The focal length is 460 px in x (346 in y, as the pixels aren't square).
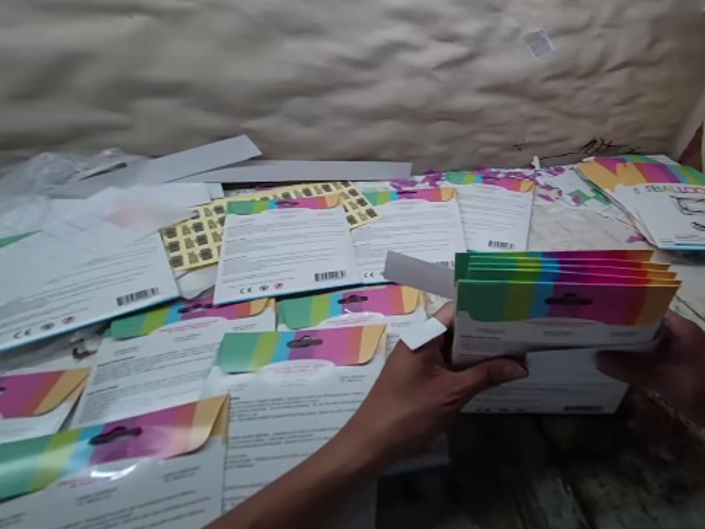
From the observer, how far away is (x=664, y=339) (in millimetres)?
317

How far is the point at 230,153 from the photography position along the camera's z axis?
0.617 m

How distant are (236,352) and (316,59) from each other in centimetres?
39.7

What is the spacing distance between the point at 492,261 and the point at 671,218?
1.317 ft

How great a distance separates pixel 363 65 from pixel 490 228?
1.014 feet

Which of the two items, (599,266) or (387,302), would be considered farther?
(387,302)

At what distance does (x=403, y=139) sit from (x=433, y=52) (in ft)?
0.556

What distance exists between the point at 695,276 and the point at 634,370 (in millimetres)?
277

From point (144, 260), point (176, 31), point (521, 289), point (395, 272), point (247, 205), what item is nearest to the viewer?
point (521, 289)

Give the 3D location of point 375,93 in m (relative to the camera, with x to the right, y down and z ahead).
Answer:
(0.019, -0.276, 0.537)

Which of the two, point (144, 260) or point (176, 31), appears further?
point (144, 260)

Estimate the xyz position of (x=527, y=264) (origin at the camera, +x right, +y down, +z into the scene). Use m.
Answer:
(0.109, 0.004, 0.287)

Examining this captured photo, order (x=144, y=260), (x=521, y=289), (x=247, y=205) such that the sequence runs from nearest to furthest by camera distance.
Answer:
(x=521, y=289) < (x=144, y=260) < (x=247, y=205)

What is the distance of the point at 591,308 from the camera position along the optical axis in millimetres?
282

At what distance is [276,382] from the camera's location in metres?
0.441

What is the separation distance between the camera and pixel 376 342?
45.1 centimetres

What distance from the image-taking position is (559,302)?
0.281 m

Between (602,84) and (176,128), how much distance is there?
56.9cm

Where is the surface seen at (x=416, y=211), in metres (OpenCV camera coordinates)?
(0.078, -0.085, 0.597)

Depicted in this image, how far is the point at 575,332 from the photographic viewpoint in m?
0.305

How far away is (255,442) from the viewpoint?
41.9cm

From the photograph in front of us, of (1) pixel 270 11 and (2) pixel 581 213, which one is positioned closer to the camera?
(1) pixel 270 11

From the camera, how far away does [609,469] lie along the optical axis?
38.0 cm
